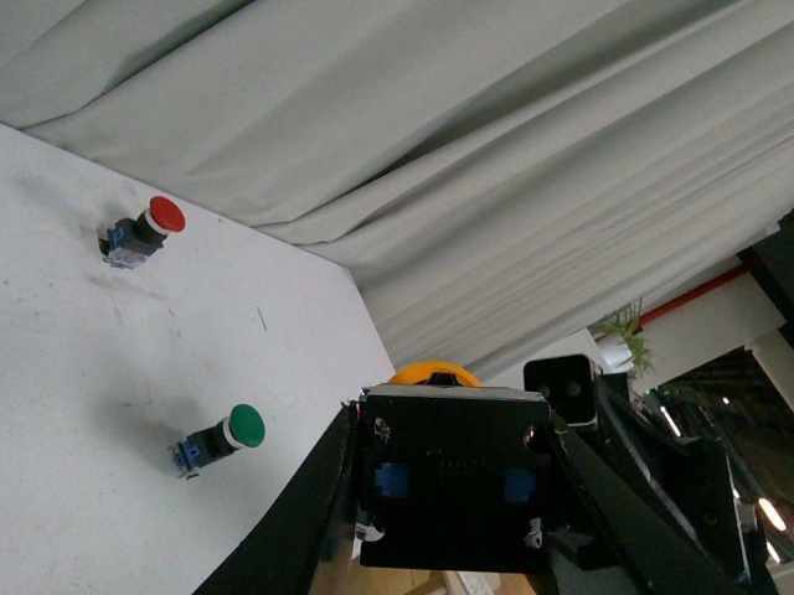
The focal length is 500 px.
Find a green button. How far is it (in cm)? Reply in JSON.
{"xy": [246, 424], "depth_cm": 41.2}
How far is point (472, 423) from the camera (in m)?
0.086
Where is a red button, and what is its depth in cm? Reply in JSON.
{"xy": [166, 213], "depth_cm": 45.5}
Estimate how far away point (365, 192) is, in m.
0.734
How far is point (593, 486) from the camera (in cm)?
7.5
